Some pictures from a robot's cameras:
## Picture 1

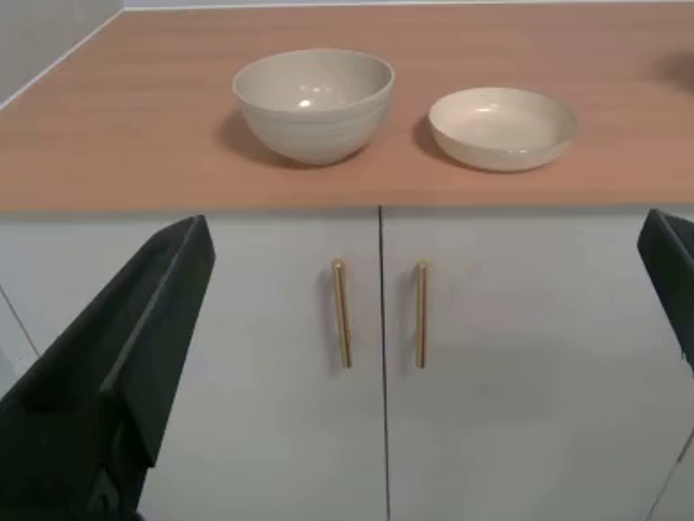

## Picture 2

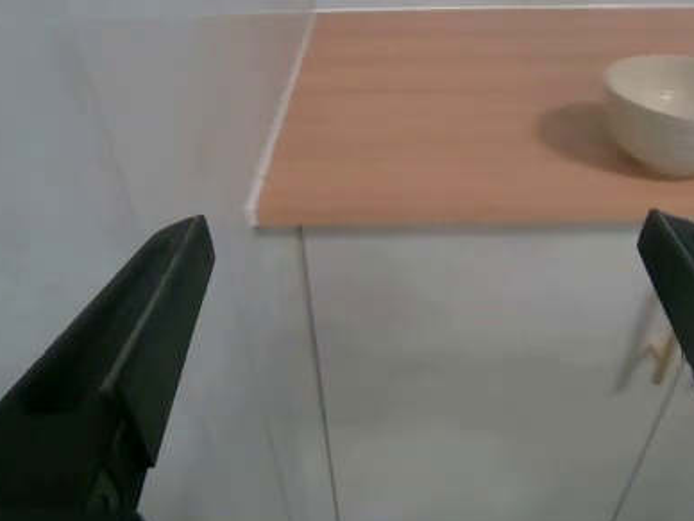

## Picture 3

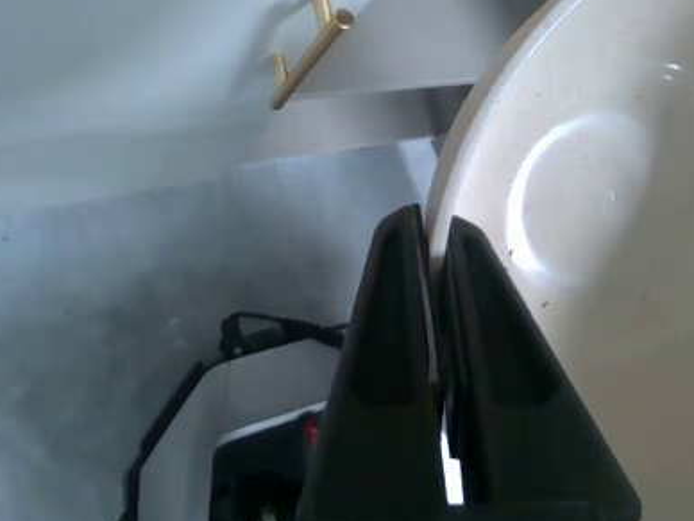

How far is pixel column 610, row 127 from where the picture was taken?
151 mm
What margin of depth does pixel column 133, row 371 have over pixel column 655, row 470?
760 mm
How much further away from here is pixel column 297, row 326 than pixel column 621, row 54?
657 mm
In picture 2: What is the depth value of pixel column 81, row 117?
244 mm
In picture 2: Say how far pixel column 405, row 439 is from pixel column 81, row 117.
572 mm
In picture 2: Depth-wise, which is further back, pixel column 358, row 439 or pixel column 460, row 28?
pixel column 460, row 28
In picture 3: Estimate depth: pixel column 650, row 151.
155 mm
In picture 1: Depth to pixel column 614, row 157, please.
523 mm
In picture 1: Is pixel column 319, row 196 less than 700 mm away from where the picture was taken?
yep
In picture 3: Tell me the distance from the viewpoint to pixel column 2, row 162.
495 mm
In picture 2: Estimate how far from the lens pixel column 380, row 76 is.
706 mm
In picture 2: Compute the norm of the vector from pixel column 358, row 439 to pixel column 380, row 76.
443 mm
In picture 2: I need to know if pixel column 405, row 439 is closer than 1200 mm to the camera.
yep
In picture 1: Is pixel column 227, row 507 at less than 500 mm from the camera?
nope
